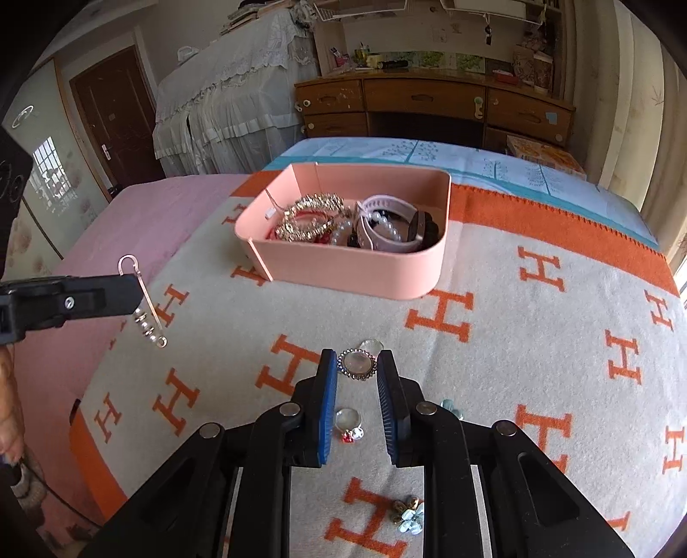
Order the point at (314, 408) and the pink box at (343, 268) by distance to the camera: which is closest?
The point at (314, 408) is nearer the lens.
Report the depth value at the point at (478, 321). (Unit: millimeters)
Around 175 mm.
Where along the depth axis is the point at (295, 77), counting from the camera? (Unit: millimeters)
Looks like 978 mm.
